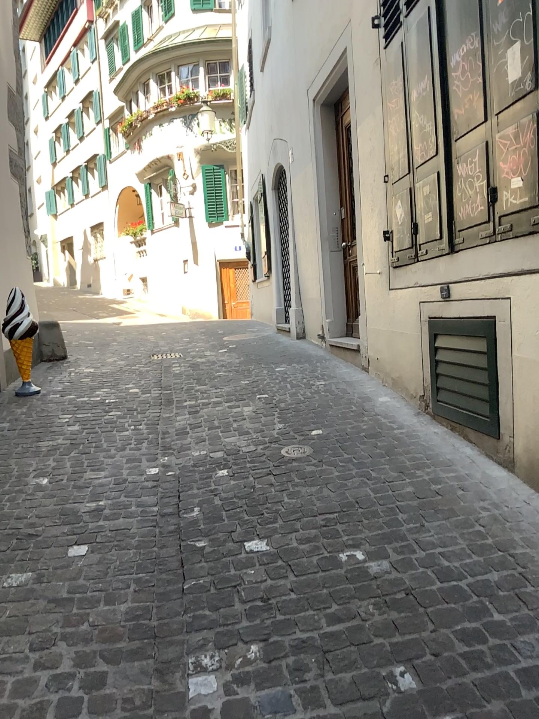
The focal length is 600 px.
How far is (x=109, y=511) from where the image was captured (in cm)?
295

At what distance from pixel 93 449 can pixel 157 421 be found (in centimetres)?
62

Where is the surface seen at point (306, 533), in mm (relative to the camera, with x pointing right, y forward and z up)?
(153, 2598, -764)

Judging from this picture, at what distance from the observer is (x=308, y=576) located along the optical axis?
229 cm

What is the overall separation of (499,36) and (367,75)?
218 centimetres

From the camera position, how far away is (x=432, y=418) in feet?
13.1

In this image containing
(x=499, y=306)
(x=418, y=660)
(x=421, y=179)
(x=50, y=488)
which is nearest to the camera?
(x=418, y=660)

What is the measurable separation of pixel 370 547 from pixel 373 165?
3338 mm

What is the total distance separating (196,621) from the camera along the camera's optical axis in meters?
2.09

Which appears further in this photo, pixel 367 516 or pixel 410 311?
pixel 410 311

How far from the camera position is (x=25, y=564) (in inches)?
98.1

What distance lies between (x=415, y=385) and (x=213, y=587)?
2.46m

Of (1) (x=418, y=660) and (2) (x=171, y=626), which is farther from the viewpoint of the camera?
(2) (x=171, y=626)

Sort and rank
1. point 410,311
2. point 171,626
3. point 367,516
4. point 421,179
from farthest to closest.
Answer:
point 410,311
point 421,179
point 367,516
point 171,626

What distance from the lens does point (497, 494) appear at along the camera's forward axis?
2.80m

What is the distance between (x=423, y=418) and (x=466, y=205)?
4.92ft

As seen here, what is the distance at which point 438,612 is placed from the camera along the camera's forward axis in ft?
6.58

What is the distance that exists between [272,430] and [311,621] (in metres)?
2.01

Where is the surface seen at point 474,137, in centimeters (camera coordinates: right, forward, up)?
(103, 302, 111)

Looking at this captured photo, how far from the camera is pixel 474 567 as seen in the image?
224cm

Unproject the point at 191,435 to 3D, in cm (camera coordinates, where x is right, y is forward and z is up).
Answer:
(-53, 402, -52)

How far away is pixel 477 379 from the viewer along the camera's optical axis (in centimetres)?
332

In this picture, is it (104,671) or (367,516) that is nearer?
(104,671)
